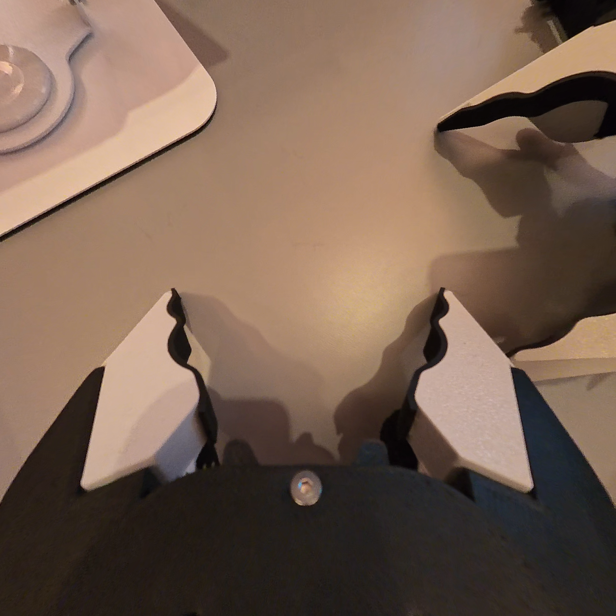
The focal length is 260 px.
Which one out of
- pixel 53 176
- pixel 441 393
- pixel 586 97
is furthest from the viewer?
pixel 53 176

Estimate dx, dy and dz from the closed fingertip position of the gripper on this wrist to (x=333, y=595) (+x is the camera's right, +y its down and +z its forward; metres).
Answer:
(0.004, 0.057, -0.114)

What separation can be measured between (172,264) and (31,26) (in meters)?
0.19

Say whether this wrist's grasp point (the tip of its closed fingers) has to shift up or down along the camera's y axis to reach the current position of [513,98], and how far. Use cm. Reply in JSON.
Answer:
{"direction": "up", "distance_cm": 8.4}

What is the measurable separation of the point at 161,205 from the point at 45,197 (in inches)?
2.64

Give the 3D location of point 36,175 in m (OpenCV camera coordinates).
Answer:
(-0.162, -0.079, 0.154)

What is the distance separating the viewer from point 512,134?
0.533 ft

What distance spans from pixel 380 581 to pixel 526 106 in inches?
7.36

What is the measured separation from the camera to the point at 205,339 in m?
0.14

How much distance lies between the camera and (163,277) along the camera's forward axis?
0.15 m

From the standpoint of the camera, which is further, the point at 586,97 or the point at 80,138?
the point at 80,138

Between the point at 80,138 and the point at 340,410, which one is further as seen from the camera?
the point at 80,138

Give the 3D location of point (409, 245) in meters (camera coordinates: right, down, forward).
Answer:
(0.058, -0.036, 0.149)

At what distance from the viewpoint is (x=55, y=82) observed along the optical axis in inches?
6.43

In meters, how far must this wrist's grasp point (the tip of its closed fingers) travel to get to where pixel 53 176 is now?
0.17

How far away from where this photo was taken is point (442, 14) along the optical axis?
0.18m

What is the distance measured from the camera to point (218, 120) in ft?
0.54

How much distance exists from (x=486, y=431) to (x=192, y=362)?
12.8 centimetres

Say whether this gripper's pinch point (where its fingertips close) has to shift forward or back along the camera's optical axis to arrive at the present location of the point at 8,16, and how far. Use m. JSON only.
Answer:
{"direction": "forward", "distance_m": 0.020}

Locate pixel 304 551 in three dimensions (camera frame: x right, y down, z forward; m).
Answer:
(-0.001, 0.039, 0.042)

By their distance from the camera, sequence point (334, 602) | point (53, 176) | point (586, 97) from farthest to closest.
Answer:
point (53, 176)
point (586, 97)
point (334, 602)

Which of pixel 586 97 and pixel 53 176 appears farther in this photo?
pixel 53 176

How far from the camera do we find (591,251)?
14.8 centimetres

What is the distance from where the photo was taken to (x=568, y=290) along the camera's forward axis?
5.65 inches

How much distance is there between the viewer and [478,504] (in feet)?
0.16

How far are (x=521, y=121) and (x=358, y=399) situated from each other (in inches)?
7.93

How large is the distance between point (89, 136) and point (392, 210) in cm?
19.1
